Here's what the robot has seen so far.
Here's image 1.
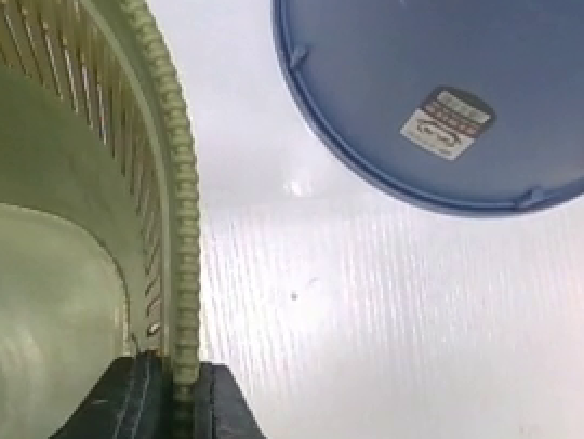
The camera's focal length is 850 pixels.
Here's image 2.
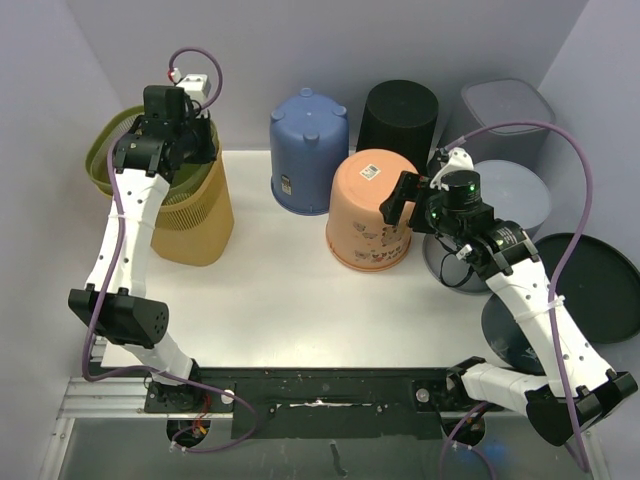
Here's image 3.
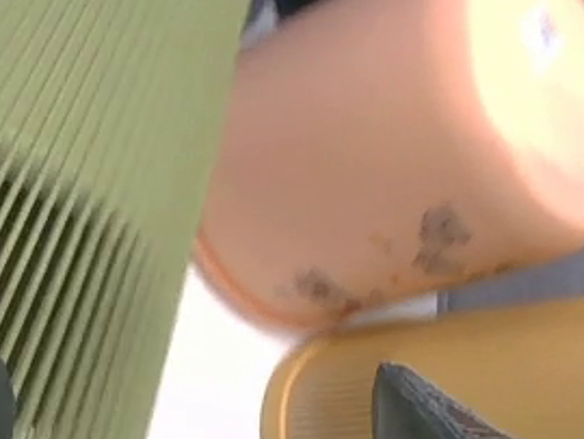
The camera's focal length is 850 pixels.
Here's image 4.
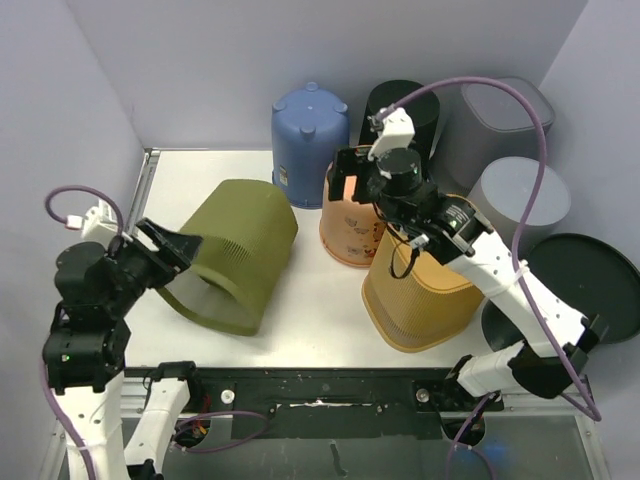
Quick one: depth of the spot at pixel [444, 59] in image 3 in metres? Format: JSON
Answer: {"answer_m": 0.473}
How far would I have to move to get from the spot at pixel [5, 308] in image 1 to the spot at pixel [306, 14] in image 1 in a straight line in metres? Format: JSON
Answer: {"answer_m": 0.249}
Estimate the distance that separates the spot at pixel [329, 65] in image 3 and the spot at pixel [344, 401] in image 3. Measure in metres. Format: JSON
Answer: {"answer_m": 0.227}
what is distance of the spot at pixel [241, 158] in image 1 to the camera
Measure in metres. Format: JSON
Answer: {"answer_m": 0.491}
